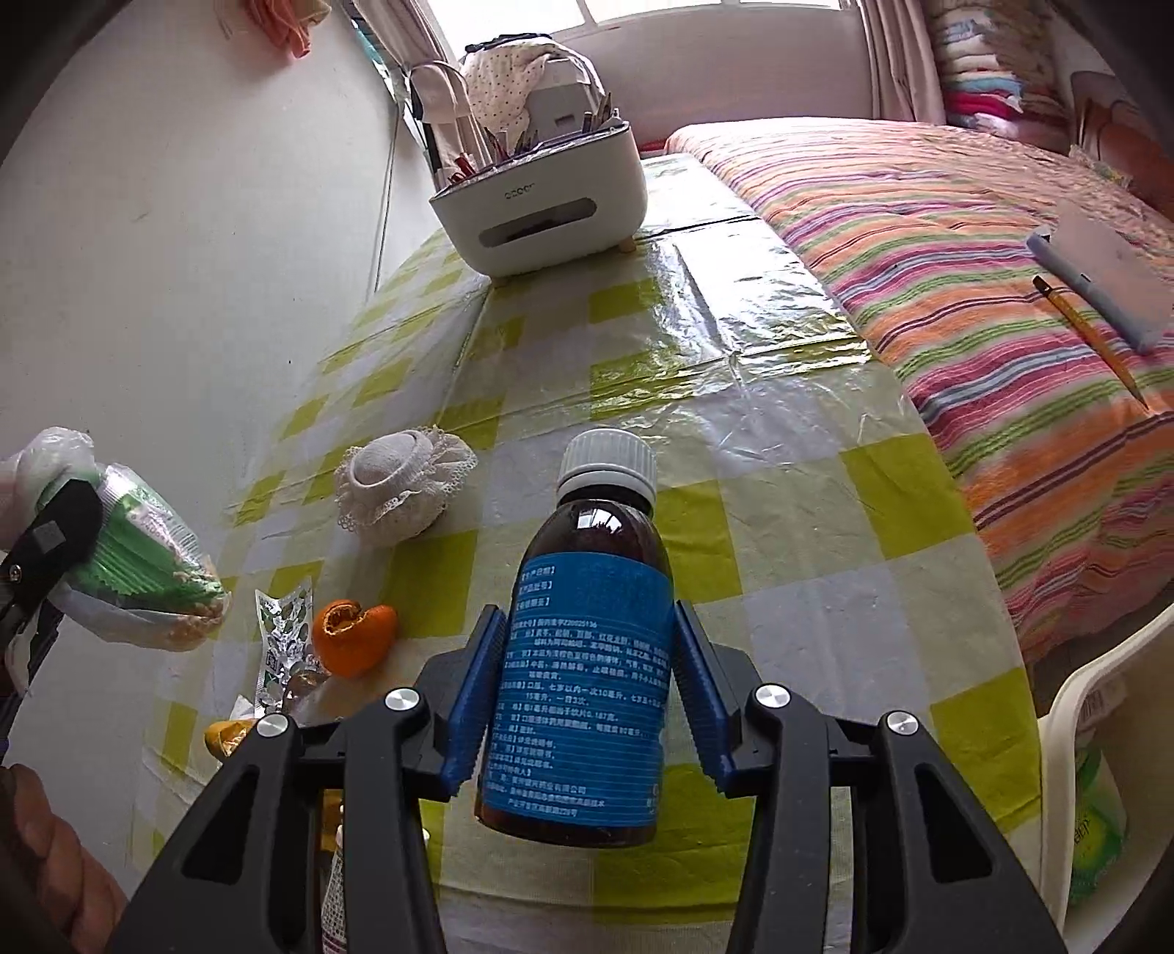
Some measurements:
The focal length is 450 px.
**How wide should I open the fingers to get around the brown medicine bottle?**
I'd put it at 3.9 cm.

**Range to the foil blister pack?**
The depth is 19.6 cm.

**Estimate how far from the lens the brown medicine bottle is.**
10.1 cm or so.

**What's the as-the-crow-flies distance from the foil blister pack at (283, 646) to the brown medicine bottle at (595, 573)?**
About 20.3 cm apart.

